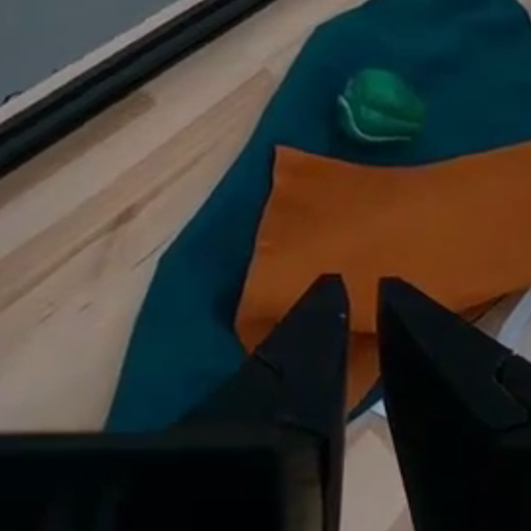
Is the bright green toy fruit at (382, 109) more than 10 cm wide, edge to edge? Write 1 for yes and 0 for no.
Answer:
0
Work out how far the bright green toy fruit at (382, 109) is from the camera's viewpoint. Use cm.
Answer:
I'd say 40.0 cm.
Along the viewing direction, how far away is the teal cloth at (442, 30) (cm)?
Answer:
Its depth is about 47.7 cm.
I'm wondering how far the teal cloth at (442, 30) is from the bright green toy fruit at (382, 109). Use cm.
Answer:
~11.9 cm
